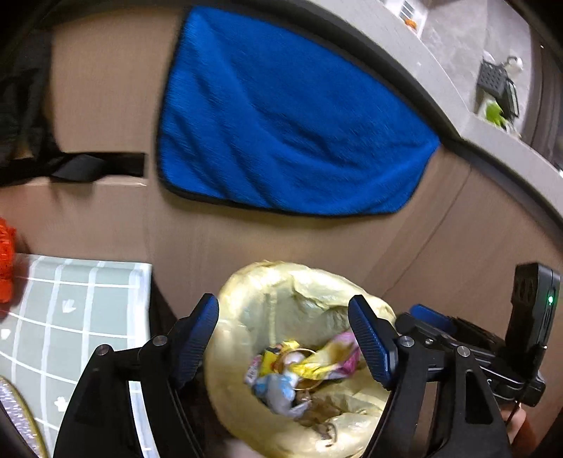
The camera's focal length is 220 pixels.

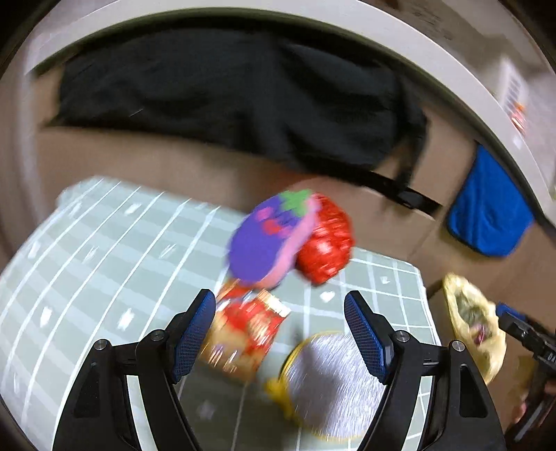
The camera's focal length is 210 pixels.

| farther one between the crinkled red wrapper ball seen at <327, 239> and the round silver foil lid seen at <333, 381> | The crinkled red wrapper ball. |
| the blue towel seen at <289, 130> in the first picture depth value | 0.170 m. |
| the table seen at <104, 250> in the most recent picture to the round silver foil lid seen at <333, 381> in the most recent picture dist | 0.276 m. |
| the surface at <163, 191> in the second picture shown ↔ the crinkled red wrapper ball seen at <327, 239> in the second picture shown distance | 0.255 m. |
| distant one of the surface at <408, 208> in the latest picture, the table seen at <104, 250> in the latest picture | The surface at <408, 208> in the latest picture. |
